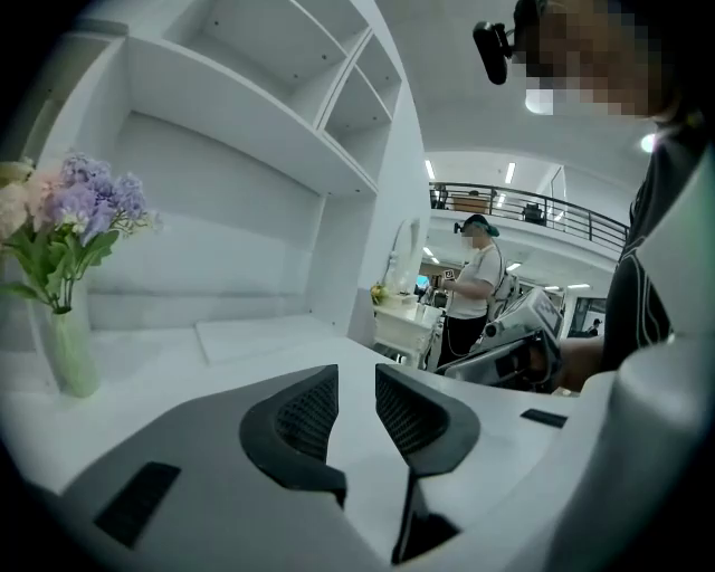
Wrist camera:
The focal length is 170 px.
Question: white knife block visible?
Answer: No.

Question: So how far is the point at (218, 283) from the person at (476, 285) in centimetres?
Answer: Approx. 129.0 cm.

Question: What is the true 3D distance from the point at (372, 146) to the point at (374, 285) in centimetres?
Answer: Approx. 90.5 cm.

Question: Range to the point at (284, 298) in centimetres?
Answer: Approx. 62.3 cm.

